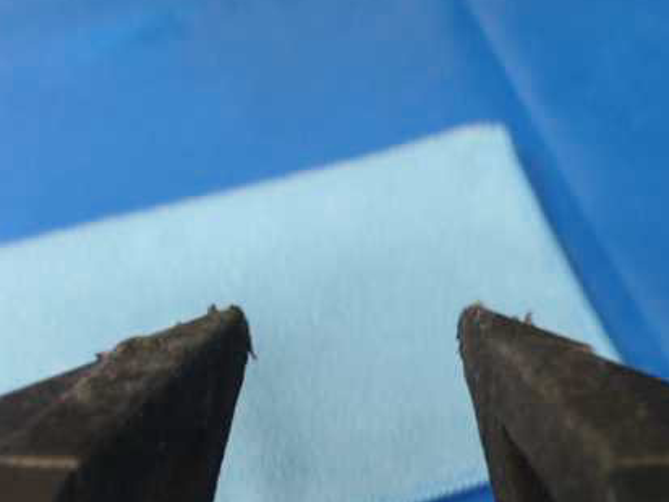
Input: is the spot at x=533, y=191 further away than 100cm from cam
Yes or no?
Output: No
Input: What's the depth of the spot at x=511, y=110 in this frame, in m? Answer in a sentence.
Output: Seen from the camera, the spot at x=511, y=110 lies at a depth of 0.462m.
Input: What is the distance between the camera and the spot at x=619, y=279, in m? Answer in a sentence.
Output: From the lens, the spot at x=619, y=279 is about 0.398m away.
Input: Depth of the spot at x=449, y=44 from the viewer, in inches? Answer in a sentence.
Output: The camera sees the spot at x=449, y=44 at a depth of 19.3in.
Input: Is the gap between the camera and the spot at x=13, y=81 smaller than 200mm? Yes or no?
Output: No
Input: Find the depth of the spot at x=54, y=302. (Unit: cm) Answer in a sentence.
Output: The estimated depth of the spot at x=54, y=302 from the camera is 40.0cm.
